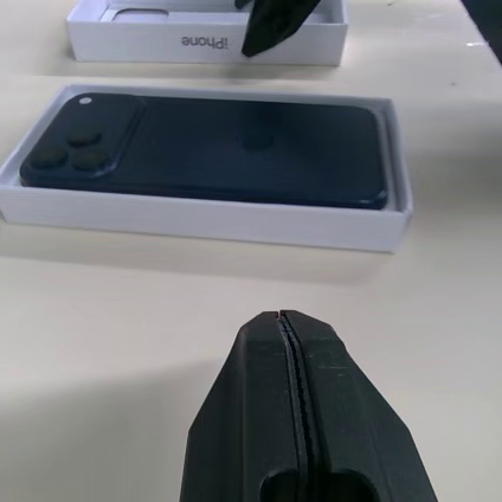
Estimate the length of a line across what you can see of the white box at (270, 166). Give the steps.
True size ≈ 16.4 cm
Endpoints: (17, 147), (408, 177)
Apparent size = √((408 - 17)² + (177 - 147)²) = 392 px
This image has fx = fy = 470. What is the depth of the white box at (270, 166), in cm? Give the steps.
Distance = focal length · true size / apparent size = 470 · 16.4 / 392 = 19.7 cm
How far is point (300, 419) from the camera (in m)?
0.064
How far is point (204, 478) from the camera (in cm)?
6.4
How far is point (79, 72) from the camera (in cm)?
27.7
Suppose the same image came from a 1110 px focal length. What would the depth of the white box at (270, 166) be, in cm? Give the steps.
Distance = focal length · true size / apparent size = 1110 · 16.4 / 392 = 46.4 cm
